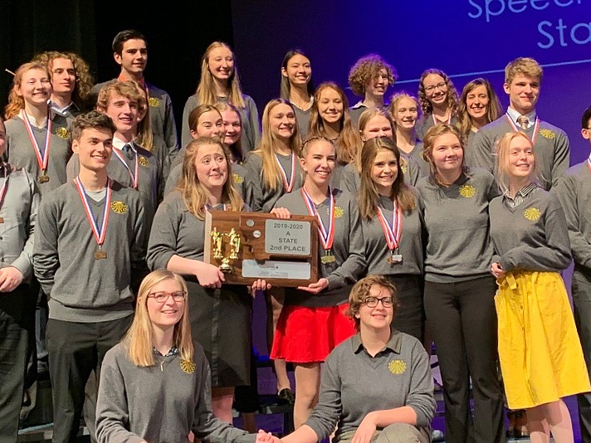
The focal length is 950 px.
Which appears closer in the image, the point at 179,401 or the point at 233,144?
the point at 179,401

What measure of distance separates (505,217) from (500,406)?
0.94 m

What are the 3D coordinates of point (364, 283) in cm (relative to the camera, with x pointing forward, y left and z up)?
(437, -32, -28)

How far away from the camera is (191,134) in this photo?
5.49 metres

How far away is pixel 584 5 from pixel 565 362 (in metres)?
3.39

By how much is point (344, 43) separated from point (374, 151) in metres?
3.36

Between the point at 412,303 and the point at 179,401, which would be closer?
the point at 179,401

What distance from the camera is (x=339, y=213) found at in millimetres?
4923

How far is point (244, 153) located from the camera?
569 centimetres

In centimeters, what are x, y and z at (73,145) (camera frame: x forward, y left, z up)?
(471, 110, 38)

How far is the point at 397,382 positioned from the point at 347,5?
14.8 feet

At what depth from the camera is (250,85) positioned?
27.5 feet

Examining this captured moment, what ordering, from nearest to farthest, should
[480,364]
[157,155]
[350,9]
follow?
[480,364] < [157,155] < [350,9]

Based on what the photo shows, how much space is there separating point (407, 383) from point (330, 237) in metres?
0.90

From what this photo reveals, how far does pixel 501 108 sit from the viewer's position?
6.82 m

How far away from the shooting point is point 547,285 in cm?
474

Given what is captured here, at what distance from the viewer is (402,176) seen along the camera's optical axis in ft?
16.3

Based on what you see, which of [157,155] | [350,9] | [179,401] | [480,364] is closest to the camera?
[179,401]

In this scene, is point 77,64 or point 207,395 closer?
point 207,395

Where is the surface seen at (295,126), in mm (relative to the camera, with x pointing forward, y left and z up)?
(5380, 3, 537)

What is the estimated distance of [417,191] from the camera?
4998 millimetres

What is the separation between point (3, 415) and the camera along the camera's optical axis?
14.7 ft

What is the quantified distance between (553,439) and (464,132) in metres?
2.03
